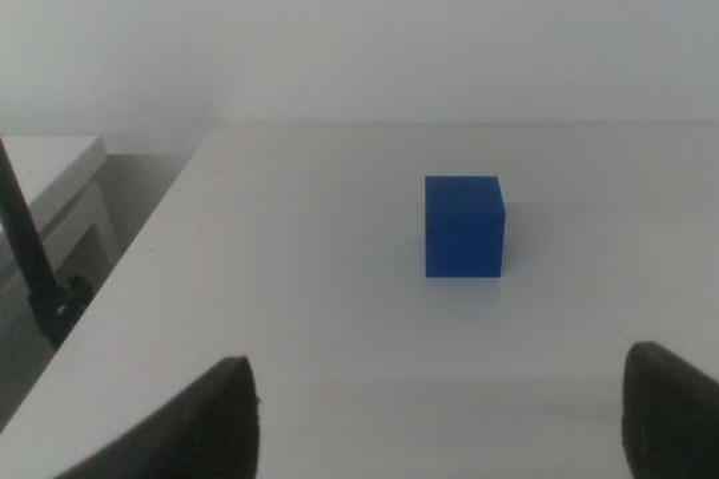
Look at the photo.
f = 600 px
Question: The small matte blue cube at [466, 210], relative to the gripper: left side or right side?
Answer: Right, judging by the image.

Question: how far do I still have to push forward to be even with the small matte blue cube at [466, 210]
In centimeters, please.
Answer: Around 25.2cm forward.

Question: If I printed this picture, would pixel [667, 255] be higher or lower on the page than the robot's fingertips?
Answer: Pixel [667, 255] is higher in the picture.

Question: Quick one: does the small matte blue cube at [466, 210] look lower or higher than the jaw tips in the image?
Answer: The small matte blue cube at [466, 210] is higher in the image.

